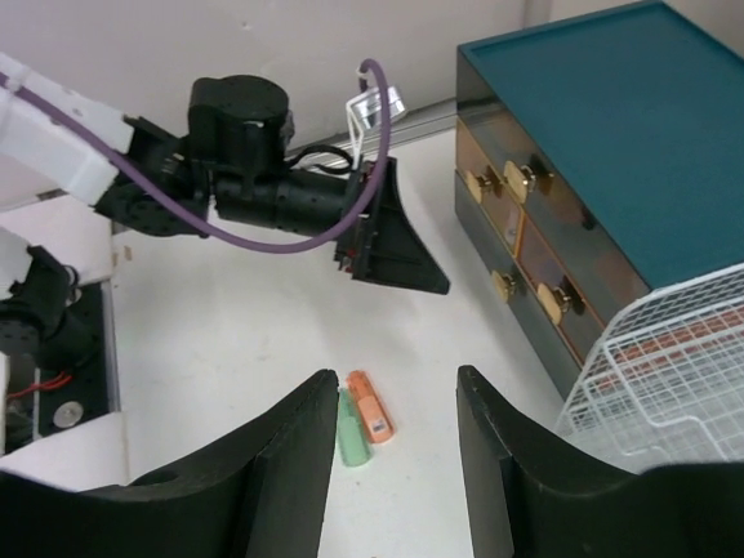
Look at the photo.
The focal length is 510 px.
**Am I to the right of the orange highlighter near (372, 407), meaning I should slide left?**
yes

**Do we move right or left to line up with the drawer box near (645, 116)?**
right

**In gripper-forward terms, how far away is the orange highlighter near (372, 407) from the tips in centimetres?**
About 18.1 cm.

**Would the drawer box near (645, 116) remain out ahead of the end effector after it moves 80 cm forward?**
no

